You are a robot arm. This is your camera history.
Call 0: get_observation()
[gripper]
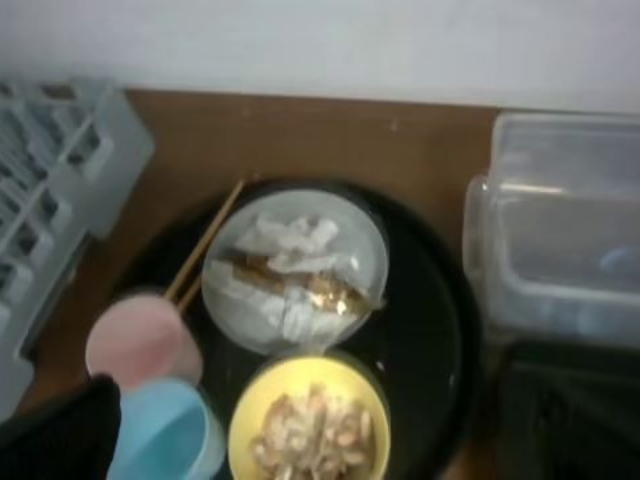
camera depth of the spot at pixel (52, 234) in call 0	0.439 metres
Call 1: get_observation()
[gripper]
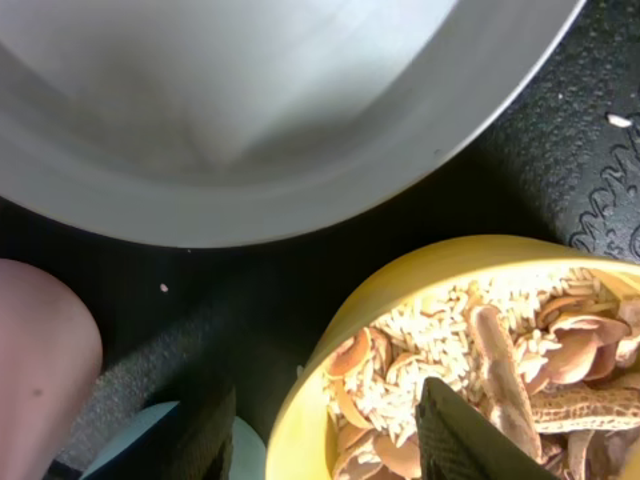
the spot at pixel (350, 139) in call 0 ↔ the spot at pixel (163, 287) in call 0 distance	0.288 metres
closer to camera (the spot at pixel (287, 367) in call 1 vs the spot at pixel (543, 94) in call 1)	The spot at pixel (543, 94) in call 1
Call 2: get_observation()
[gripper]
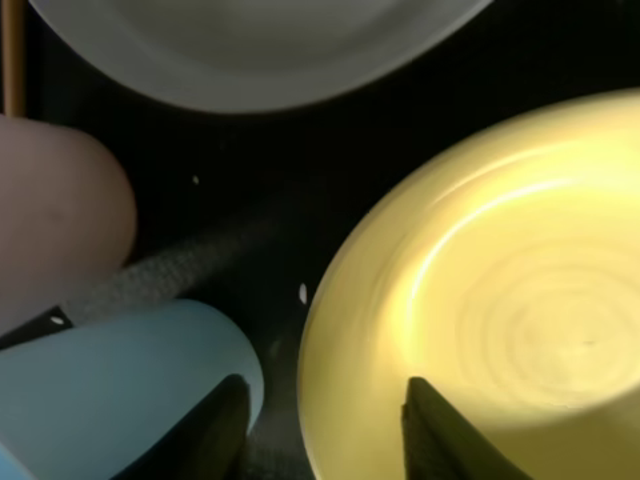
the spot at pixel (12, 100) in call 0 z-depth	0.532 metres
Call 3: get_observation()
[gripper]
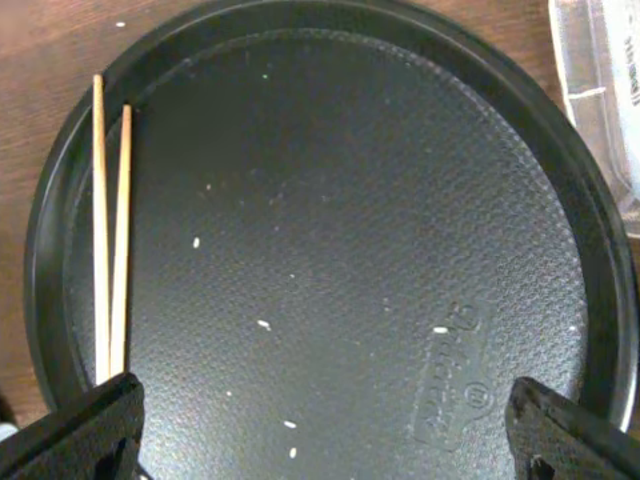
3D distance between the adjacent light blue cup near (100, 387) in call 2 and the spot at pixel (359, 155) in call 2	0.089 metres
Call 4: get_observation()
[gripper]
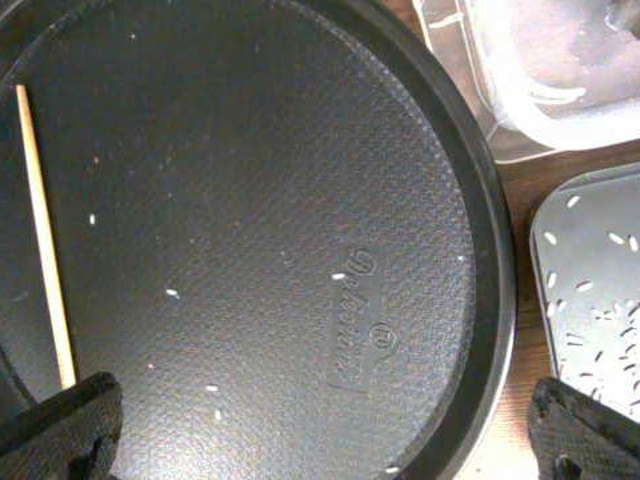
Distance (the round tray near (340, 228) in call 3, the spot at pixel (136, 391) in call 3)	0.163 metres
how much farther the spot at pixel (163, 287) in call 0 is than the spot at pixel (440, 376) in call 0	0.082 metres
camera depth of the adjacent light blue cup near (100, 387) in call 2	0.096 metres
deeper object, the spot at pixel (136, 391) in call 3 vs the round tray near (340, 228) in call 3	The round tray near (340, 228) in call 3
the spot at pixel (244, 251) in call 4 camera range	0.243 metres
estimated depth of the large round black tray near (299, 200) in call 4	0.230 metres
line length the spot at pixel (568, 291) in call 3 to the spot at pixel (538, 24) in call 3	0.131 metres
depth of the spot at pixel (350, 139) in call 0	0.555 metres
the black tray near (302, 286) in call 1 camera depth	0.136 metres
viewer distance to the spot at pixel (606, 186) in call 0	0.465 metres
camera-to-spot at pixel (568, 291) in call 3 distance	0.209 metres
